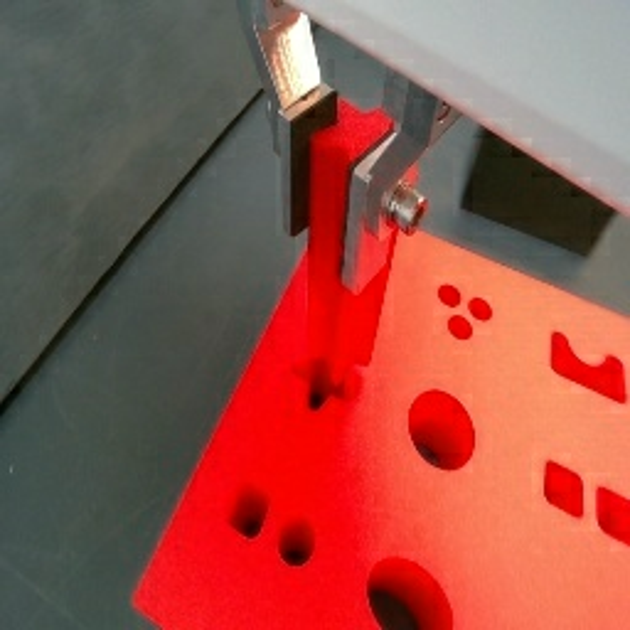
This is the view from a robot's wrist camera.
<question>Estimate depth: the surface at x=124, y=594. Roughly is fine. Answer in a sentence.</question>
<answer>The depth of the surface at x=124, y=594 is 0.21m.</answer>
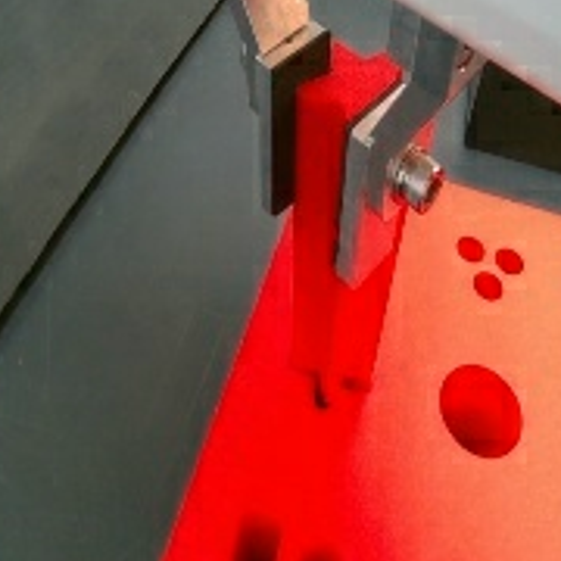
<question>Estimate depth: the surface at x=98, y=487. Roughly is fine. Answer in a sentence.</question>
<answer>The depth of the surface at x=98, y=487 is 0.24m.</answer>
